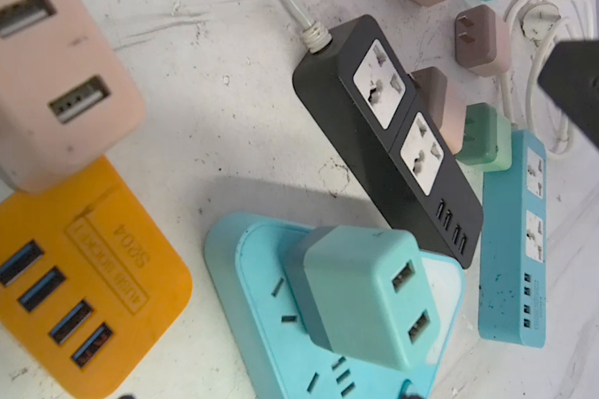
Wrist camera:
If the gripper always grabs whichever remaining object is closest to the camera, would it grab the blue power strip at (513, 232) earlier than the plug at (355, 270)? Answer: no
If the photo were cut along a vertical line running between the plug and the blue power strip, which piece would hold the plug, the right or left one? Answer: left
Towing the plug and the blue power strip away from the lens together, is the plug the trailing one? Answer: yes
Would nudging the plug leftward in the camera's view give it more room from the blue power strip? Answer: yes
